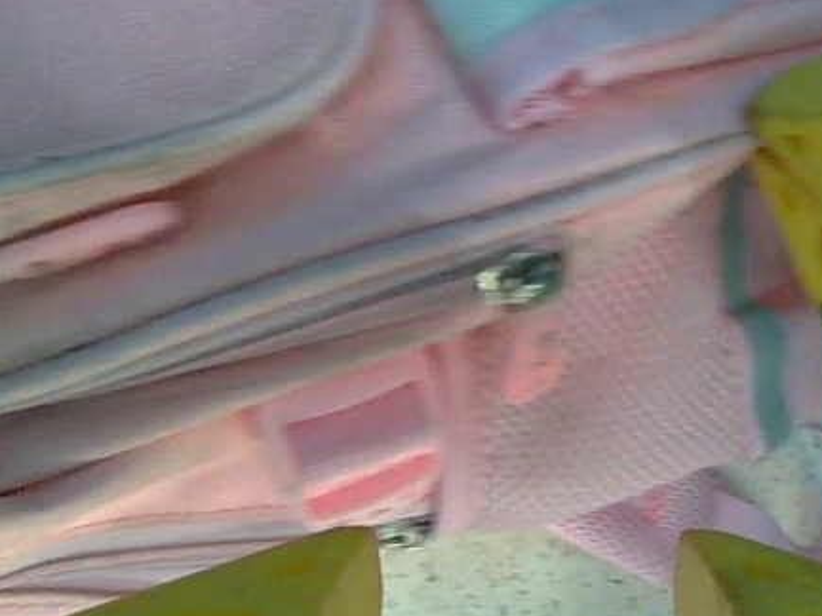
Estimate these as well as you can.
Robot, how far forward along the gripper's pointing direction is the pink buckle at (x=352, y=440) from your fingertips? Tell me briefly.
45 millimetres.
to reach the pink buckle at (x=352, y=440) do the jaws go right?
no
